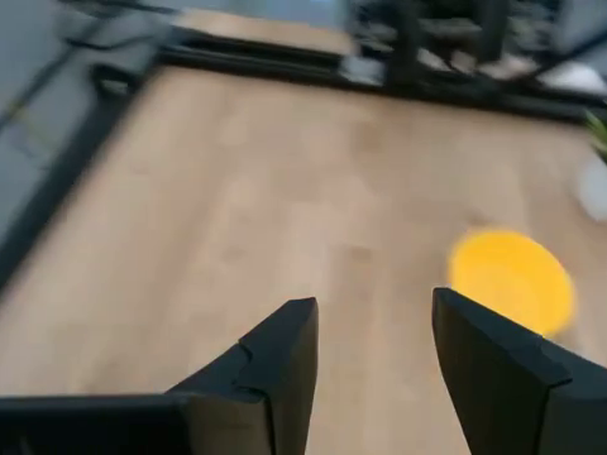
How far does pixel <447, 277> sit from pixel <538, 143>? (Unit: meters)
0.294m
Compare the depth of pixel <357, 398> and pixel <447, 277>. Which is farther?
pixel <447, 277>
How far apart, point to point, are pixel <24, 34> and pixel <544, 306>? (Unit: meters)
2.737m
In this picture, how far from the camera is pixel <24, 34>? (Unit: meters)
2.244m
